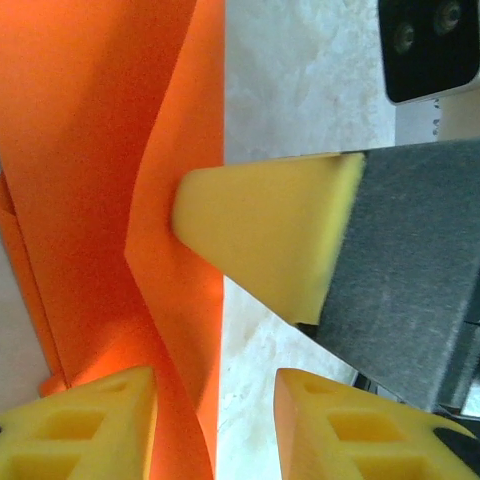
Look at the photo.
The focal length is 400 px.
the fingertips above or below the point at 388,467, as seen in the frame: Above
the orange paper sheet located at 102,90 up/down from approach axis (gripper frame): 6.3 centimetres up
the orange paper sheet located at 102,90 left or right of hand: Left
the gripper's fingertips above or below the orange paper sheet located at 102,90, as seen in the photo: Below
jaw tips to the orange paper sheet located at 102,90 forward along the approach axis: 3.8 centimetres
